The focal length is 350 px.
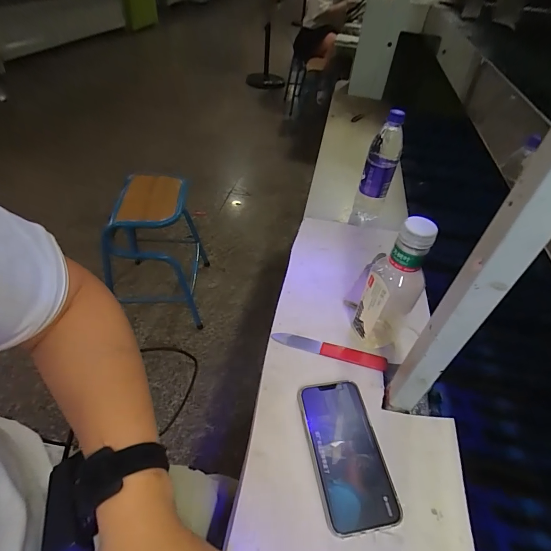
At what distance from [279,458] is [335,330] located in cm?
19.9

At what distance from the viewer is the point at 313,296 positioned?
0.582 meters

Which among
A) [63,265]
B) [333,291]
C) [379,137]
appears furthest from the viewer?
[379,137]

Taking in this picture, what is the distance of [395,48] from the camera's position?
3.904ft

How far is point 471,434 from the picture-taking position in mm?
512

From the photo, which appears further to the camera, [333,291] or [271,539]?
[333,291]

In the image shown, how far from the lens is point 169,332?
136.9cm

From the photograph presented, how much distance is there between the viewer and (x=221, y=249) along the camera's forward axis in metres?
1.722

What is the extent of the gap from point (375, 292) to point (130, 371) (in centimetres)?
31.2

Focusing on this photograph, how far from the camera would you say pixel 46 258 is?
0.308m

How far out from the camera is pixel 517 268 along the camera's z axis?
0.271 meters

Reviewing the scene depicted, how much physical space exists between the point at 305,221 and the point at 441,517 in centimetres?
53.9

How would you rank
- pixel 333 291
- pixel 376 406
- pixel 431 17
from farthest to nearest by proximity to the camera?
pixel 431 17, pixel 333 291, pixel 376 406

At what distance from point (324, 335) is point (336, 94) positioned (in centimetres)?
121.5

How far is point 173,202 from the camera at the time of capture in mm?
1404

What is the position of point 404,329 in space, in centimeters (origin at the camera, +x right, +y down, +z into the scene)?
(20.6, 8.7, 55.4)

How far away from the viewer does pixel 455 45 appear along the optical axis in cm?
111.7

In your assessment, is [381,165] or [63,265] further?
[381,165]

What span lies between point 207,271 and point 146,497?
1.376 meters

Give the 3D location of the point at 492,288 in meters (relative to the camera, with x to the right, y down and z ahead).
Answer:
(0.181, 0.010, 0.289)

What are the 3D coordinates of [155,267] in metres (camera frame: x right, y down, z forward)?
(-0.541, -0.037, 1.572)

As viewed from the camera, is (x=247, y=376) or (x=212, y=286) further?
(x=212, y=286)

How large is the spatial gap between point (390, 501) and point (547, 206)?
327 mm
